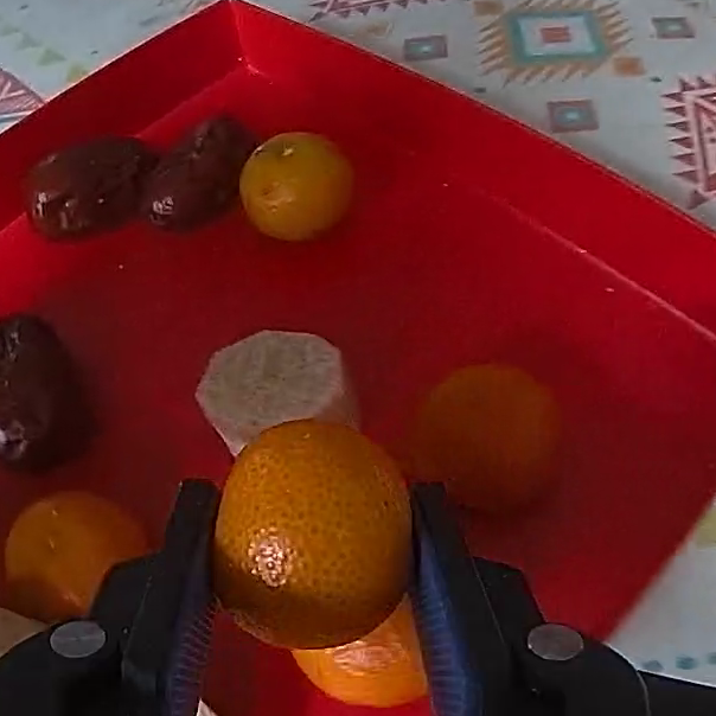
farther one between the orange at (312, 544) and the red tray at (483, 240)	red tray
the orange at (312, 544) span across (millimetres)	28
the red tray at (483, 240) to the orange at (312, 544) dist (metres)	0.14
